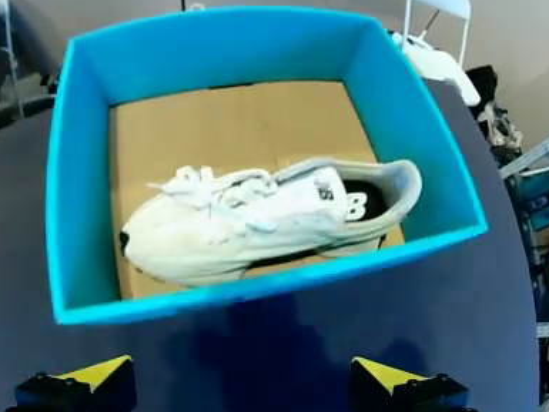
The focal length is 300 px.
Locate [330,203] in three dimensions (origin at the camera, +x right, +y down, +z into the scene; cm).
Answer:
(4.6, -0.3, 24.8)

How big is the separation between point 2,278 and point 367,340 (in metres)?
0.472

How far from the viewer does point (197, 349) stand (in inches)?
11.13

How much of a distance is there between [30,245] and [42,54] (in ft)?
4.694

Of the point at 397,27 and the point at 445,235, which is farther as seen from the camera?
the point at 397,27

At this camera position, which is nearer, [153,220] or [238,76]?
[153,220]

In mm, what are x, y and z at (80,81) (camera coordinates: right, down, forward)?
(-201, -145, 256)

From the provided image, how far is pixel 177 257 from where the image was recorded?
9.81 inches

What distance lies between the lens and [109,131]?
0.350m

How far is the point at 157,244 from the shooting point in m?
0.250

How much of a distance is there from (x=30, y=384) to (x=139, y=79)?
375 millimetres

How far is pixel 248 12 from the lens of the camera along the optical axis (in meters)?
0.294

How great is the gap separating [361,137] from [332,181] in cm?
19.6

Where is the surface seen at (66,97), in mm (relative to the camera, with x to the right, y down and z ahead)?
(-187, -111, 218)

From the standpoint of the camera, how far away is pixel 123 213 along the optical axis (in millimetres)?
317

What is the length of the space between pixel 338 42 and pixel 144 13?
130.5 centimetres

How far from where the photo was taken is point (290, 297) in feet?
1.054

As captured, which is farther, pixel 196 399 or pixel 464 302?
pixel 464 302

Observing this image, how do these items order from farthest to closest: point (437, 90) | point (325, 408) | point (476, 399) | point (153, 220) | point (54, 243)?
point (437, 90)
point (476, 399)
point (325, 408)
point (153, 220)
point (54, 243)

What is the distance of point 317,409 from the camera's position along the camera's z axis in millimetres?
279

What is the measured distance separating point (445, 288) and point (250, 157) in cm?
32.1

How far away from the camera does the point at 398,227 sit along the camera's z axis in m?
0.377

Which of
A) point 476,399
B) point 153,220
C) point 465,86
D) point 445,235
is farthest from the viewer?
point 465,86
